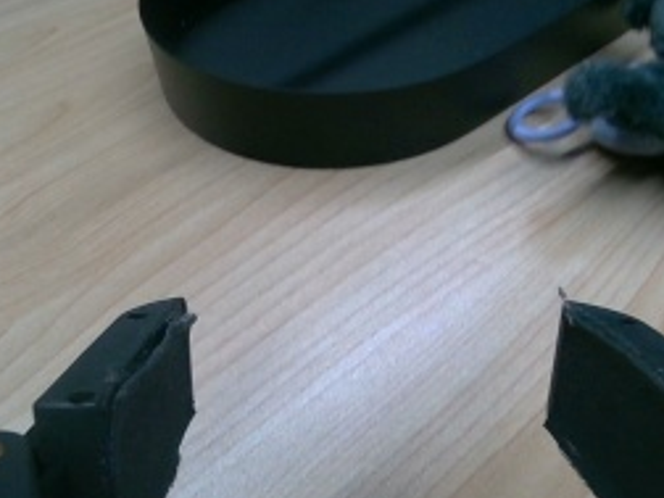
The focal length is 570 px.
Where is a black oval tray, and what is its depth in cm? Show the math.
Pixel: (322, 77)
Edges: (159, 77), (549, 77)
Size in the image = 549 − 159 = 390 px
Actual size ≈ 14.8 cm
Depth = focal length × actual size / size in the image = 570 × 14.8 / 390 = 21.6 cm
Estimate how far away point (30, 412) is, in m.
0.150
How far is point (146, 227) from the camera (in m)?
0.188
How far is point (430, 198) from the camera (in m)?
0.190
